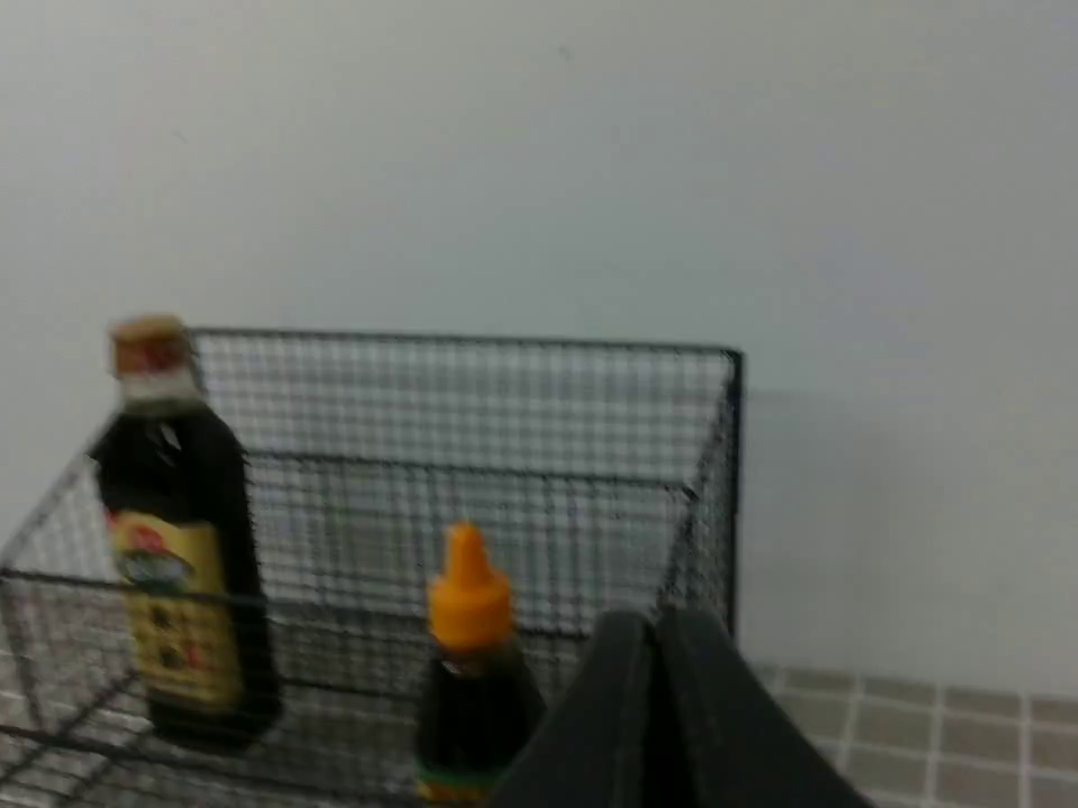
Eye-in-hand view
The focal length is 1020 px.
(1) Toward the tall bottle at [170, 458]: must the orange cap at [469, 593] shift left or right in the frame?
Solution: Left.
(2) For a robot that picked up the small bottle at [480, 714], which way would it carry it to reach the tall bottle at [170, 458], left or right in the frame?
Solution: Left.
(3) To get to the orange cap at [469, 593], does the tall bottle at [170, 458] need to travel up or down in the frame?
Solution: Down.
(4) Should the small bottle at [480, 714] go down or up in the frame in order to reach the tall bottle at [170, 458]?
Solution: Up.
